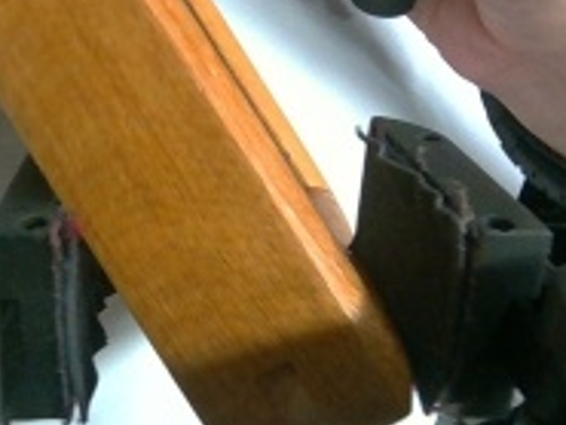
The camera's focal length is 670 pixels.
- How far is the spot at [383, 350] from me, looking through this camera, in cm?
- About 8.9 centimeters.
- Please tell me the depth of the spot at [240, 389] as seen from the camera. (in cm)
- About 8.7 centimeters.
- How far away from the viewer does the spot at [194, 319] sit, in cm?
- About 8.5 centimeters.
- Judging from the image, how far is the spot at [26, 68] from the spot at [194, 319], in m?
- About 0.038 meters.
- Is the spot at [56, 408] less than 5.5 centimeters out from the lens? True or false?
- False.
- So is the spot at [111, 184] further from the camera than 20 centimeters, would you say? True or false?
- False.
